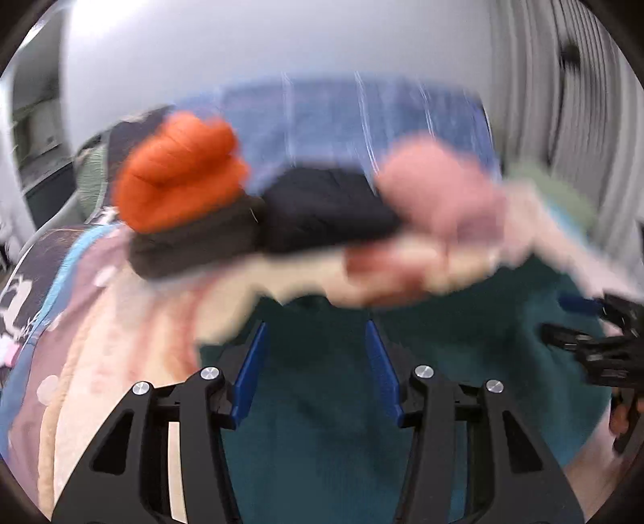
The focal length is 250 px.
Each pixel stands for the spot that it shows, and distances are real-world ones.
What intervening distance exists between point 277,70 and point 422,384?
3.975 ft

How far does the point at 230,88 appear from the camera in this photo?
81.4 centimetres

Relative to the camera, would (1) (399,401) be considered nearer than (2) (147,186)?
Yes

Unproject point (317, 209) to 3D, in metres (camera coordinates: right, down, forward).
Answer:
(-0.003, -0.081, 0.370)

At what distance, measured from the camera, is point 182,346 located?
24.4 centimetres

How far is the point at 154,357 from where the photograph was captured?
0.762 feet

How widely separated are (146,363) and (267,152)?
2.717 feet

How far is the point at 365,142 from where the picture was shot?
87.8 centimetres

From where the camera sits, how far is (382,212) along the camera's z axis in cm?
39.3

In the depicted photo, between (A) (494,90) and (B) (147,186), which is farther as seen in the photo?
(A) (494,90)

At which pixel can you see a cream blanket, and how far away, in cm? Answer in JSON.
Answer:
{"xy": [133, 335], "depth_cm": 26.3}

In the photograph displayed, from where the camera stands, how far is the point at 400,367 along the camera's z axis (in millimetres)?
80

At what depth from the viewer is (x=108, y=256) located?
17.47 inches

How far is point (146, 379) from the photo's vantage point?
20.8 cm

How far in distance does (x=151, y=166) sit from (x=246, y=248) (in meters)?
0.21

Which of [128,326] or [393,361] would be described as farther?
[128,326]

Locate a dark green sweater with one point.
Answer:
(322,423)

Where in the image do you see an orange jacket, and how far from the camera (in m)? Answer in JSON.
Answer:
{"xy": [177, 169], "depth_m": 0.290}

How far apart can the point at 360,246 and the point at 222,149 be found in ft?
0.86

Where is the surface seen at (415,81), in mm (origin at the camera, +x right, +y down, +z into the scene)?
(448, -842, 852)
